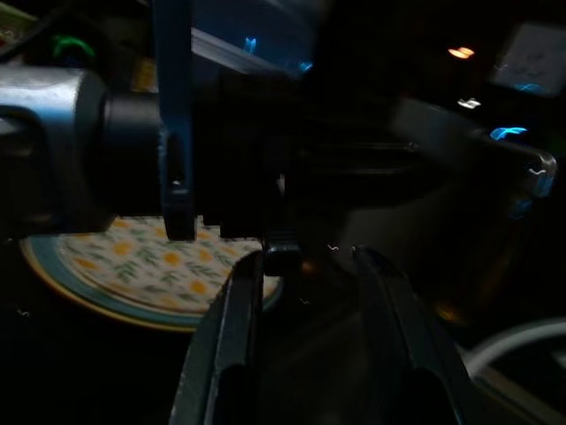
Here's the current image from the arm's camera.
<question>If I'm looking through this camera, how far away is point x=234, y=56 in cm? Number only.</question>
<answer>51.6</answer>
<question>What distance separates the flowered plate at x=133, y=266 from the camera in cm? Number only.</question>
<answer>28.3</answer>
<question>Is the separation between point x=137, y=321 and the camera under 50 cm?</question>
<answer>yep</answer>
